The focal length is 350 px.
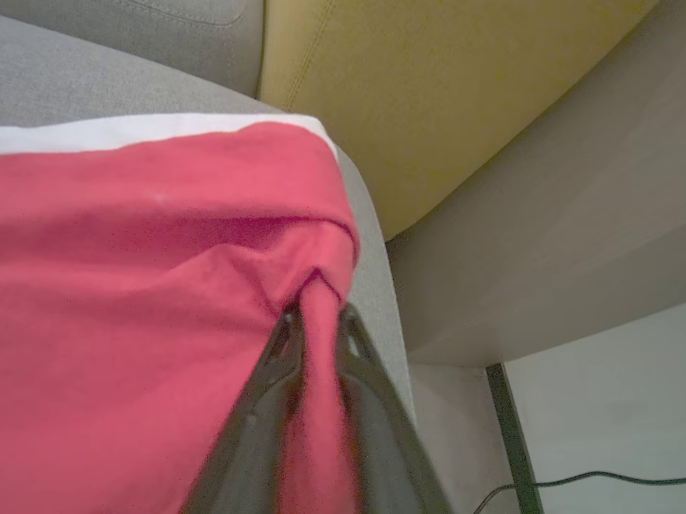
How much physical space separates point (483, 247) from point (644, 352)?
0.32 meters

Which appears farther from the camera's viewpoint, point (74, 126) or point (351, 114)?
point (351, 114)

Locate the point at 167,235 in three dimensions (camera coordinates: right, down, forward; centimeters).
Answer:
(-7.7, -0.9, 14.9)

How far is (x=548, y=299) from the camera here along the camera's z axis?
1.488ft

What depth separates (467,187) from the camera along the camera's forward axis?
22.03 inches

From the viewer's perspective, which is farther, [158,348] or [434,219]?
[434,219]

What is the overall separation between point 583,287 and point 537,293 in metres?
0.05

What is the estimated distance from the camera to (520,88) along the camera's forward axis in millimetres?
405

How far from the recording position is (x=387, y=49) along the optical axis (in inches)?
13.90

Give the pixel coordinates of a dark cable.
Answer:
[654,482]

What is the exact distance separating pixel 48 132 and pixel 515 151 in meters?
0.51

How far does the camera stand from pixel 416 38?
0.35 metres

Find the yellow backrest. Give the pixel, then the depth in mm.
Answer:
[427, 93], 392 mm

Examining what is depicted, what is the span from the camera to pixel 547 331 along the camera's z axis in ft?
1.88

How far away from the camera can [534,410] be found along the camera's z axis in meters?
0.69

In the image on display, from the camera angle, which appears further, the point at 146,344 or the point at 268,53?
the point at 268,53

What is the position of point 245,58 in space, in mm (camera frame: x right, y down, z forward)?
(-115, -234, 421)

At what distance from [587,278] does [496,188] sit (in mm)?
169

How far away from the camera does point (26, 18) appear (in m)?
0.30

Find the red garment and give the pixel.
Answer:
[70,285]
